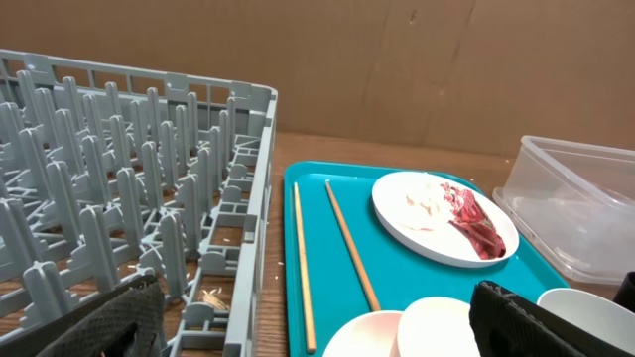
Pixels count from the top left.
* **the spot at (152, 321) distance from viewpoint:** 9.0 cm
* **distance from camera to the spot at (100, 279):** 25.2 cm
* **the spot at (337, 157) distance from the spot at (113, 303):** 49.6 cm
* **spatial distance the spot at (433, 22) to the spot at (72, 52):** 58.6 cm
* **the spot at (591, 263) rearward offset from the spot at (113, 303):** 30.8 cm
